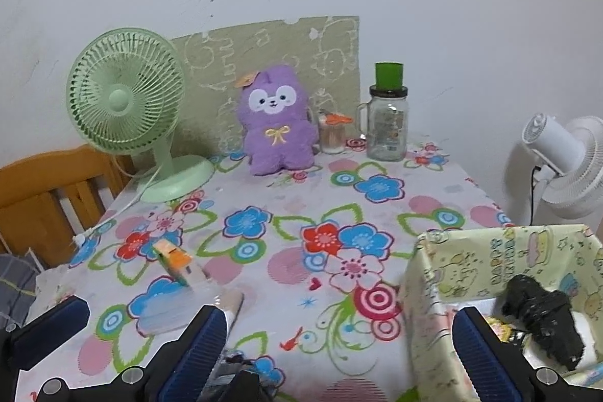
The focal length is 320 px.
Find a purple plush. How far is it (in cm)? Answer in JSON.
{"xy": [280, 120], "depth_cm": 54.4}
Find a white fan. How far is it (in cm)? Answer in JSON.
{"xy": [571, 161], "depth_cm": 60.3}
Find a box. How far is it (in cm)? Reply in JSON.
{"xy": [509, 240], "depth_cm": 25.5}
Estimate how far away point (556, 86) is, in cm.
67.8
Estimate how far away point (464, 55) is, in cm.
62.2
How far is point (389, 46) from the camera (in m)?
0.599
